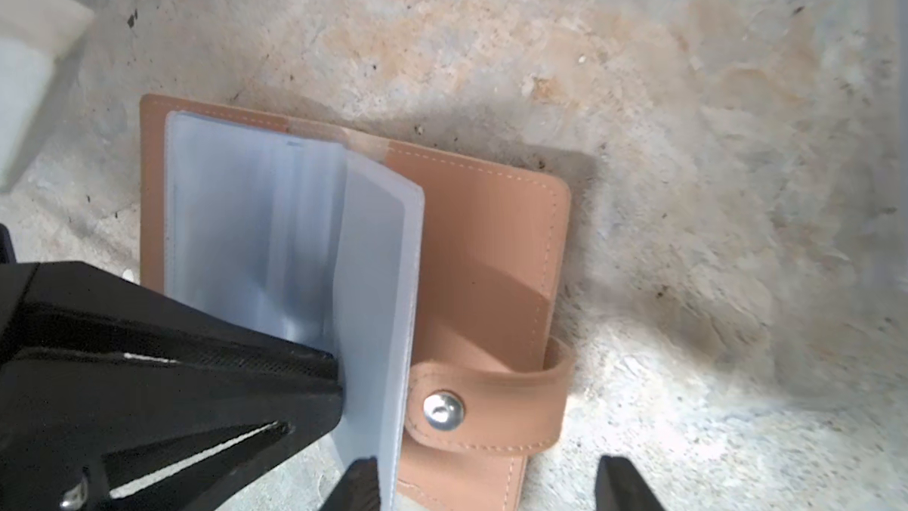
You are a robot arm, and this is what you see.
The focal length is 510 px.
* **the tan card holder at [493, 243] depth from viewpoint (inches):** 5.5
* **Wrist image vertical direction from the gripper axis for the tan card holder at [493, 243]:** up
